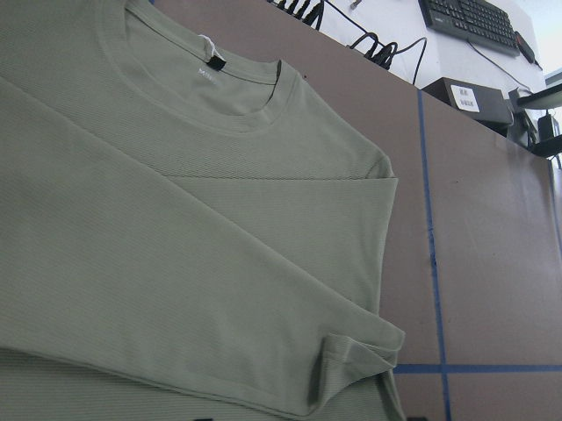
Assess if the surface at x=168, y=17 is at a larger distance from the camera than the surface at x=410, y=281. True or false?
false

From the camera, how far is the surface at x=219, y=149?
about 38.7 centimeters

Looking at this photo, is the surface at x=155, y=24 or the surface at x=48, y=368 farther from where the picture was taken?
the surface at x=155, y=24

